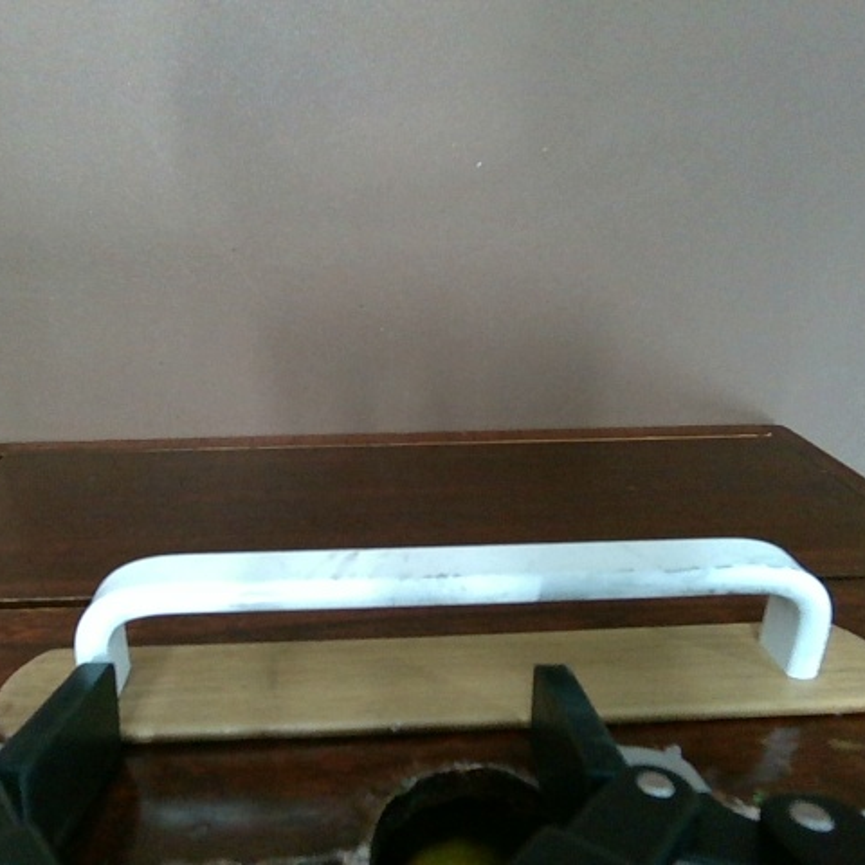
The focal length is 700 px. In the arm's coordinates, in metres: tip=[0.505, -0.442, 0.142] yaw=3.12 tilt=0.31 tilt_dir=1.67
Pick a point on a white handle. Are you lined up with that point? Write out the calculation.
White handle: at (182, 584)
Where the gripper would land: (327, 704)
Offset right in the picture ~ -0.029 m
Offset up in the picture ~ 0.035 m
Picture right, in the arm's axes = (cos(yaw), sin(yaw)) = (cos(3.12), sin(3.12)) = (-1.000, 0.022)
Picture up, in the arm's axes = (-sin(yaw), cos(yaw)) = (-0.022, -1.000)
Move = offset right * picture right + offset up * picture up = -0.029 * (-1.000, 0.022) + 0.035 * (-0.022, -1.000) = (0.028, -0.036) m
Goal = tip + move = (0.505, -0.442) + (0.028, -0.036) = (0.533, -0.478) m
Length of the move = sqrt(0.028**2 + (-0.036)**2) = 0.046 m
Lined up (within 0.02 m)? 0.046 >= 0.02, so no
